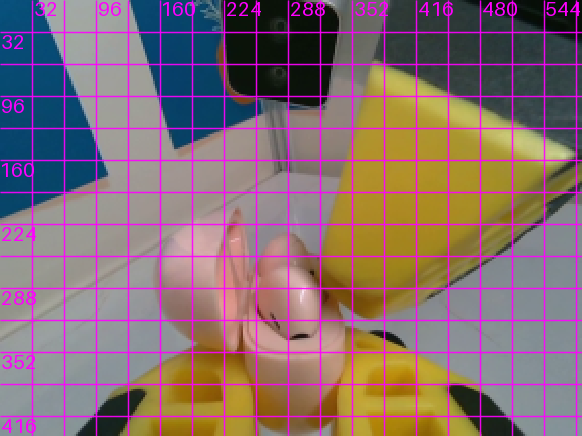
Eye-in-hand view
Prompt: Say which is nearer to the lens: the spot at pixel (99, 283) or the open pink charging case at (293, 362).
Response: open pink charging case at (293, 362)

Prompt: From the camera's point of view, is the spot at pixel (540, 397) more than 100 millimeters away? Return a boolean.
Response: True

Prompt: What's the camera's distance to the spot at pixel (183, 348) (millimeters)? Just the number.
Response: 373

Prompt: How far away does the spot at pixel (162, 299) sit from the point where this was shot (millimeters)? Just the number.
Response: 69

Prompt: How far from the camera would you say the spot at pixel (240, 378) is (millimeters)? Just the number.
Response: 67

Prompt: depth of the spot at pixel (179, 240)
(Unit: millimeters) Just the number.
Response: 72

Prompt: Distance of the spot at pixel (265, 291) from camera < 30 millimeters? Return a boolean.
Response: False

